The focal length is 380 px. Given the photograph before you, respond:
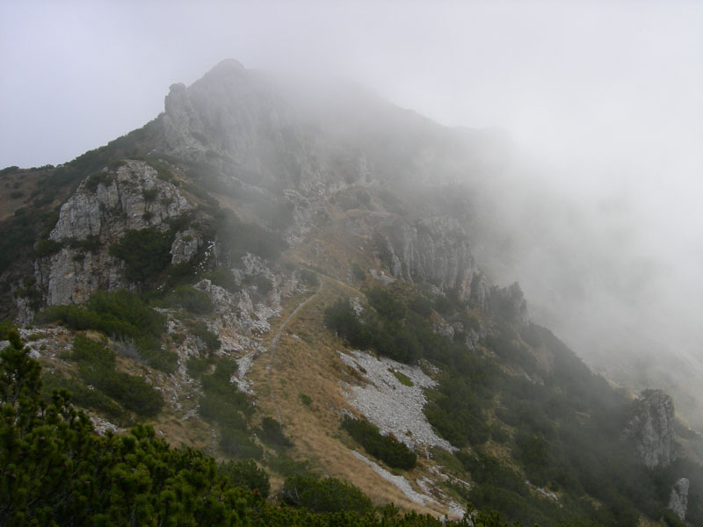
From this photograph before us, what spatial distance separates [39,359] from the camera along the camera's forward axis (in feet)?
47.5

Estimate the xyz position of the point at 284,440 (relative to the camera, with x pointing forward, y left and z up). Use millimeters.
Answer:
(18516, 3248, -8555)

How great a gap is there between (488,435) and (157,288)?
29.5 meters

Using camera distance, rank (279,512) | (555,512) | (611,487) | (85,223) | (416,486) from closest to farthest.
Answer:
(279,512) → (416,486) → (555,512) → (611,487) → (85,223)

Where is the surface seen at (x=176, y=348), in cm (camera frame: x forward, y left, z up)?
(2155, 986, -477)

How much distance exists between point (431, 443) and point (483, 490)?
4943 mm

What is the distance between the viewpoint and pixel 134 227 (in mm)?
37531

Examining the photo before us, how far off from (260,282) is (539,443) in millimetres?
27239

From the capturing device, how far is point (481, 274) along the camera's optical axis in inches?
2453

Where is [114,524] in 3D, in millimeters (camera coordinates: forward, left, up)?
(5867, 3626, -4003)

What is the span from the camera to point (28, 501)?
596cm

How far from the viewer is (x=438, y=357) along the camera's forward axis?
4012 centimetres

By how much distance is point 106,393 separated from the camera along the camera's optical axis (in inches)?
581

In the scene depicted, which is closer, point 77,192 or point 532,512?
point 532,512

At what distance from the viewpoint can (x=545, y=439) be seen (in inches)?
1340

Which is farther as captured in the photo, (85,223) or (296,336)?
(85,223)

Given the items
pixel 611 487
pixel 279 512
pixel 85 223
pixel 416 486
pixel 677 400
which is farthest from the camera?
pixel 677 400

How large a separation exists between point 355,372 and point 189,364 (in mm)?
13310

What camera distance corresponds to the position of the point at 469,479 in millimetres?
23922

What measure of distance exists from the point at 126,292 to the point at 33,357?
10.3m

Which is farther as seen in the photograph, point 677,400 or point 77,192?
point 677,400

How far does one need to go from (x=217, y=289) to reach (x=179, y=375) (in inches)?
391

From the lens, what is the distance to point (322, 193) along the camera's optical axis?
68.8m
